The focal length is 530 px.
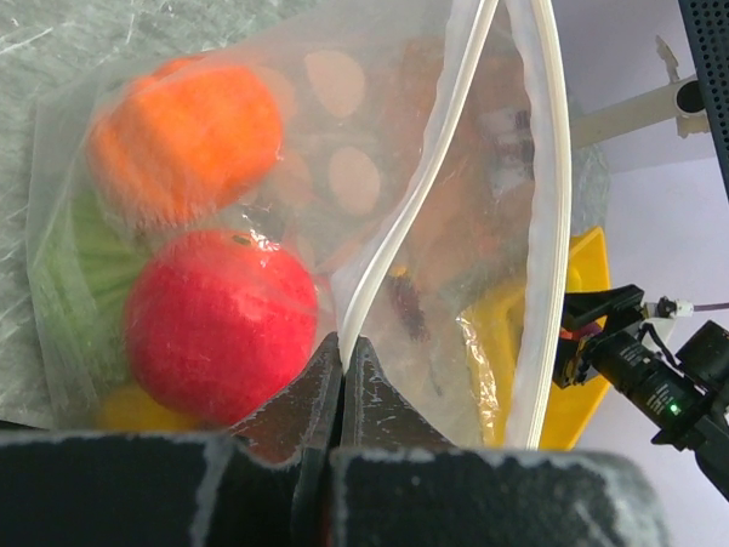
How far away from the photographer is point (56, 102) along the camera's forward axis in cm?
29.1

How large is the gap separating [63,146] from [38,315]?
9.5cm

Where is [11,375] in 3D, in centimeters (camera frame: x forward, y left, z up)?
(27.0, 18.2, -5.3)

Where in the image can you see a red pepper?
(220, 322)

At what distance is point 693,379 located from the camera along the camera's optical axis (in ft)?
1.72

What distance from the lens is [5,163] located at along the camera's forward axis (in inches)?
10.70

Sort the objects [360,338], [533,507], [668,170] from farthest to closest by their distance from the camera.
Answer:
[668,170], [360,338], [533,507]

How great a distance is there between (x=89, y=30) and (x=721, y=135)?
378 millimetres

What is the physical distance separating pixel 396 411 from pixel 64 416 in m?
0.27

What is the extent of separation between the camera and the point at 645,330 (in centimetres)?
59.6

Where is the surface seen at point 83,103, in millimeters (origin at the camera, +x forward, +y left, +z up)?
(302, 161, 97)

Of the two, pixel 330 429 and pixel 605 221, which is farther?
pixel 605 221

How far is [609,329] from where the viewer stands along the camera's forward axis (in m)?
0.59

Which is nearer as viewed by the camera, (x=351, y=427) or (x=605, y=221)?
(x=351, y=427)

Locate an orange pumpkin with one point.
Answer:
(186, 137)

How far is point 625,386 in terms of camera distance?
565mm

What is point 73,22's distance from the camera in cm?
30.0

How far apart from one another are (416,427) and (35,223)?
276mm

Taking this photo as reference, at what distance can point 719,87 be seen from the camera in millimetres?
301
